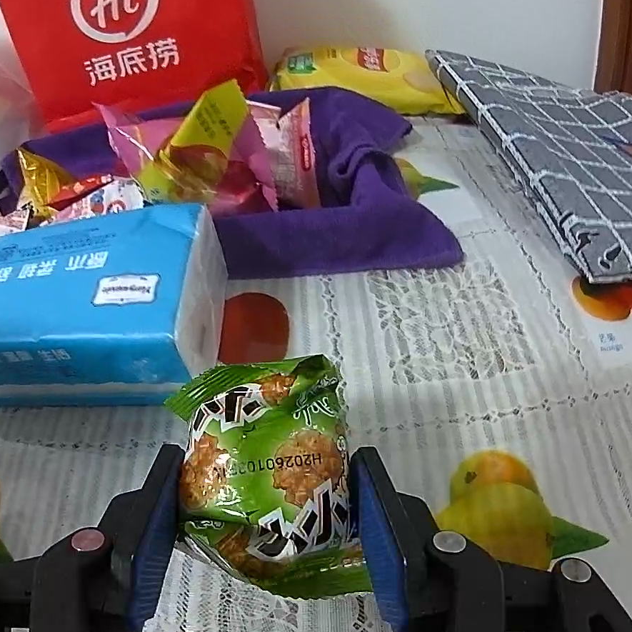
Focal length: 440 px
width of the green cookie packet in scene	4.2 cm
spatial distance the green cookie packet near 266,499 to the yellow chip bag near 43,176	30.5 cm
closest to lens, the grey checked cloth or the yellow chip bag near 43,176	the grey checked cloth
